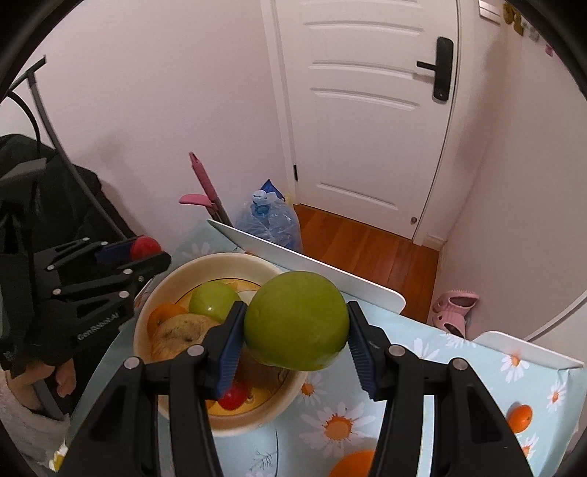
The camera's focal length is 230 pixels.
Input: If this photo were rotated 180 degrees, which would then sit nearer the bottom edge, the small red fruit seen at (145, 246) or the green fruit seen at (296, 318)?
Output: The small red fruit
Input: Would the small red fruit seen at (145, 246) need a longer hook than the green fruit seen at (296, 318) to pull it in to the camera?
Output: Yes
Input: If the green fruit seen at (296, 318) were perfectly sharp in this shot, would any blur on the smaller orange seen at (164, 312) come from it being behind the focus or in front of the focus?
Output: Behind the focus
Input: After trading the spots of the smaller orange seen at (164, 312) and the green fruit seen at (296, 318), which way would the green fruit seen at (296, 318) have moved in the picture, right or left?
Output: Left
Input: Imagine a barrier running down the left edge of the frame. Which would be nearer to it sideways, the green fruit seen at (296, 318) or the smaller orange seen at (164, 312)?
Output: The smaller orange
